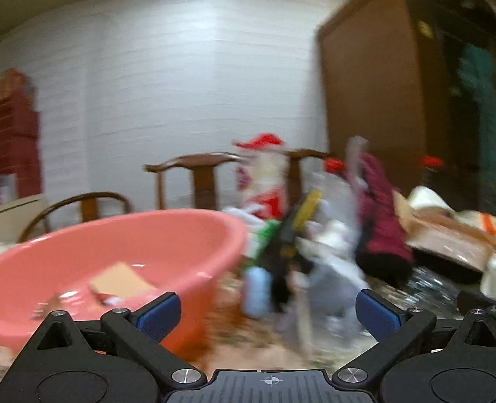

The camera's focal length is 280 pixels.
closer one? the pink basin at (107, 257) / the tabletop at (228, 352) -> the tabletop
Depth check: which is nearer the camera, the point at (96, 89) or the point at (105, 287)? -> the point at (105, 287)
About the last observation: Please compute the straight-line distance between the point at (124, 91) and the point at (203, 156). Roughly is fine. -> about 0.7 meters
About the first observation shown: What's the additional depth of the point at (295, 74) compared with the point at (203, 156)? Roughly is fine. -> about 0.4 meters
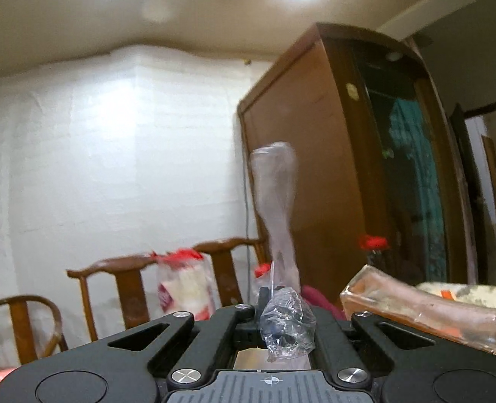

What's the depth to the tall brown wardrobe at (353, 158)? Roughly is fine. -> about 0.9 meters
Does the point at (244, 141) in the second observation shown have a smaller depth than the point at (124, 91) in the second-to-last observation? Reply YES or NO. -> NO
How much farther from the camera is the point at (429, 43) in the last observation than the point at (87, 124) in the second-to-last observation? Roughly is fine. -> 0.7 meters
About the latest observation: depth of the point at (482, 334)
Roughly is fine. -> about 0.1 meters
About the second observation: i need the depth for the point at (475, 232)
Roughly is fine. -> about 2.2 meters
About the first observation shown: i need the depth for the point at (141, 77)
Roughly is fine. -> about 1.4 meters
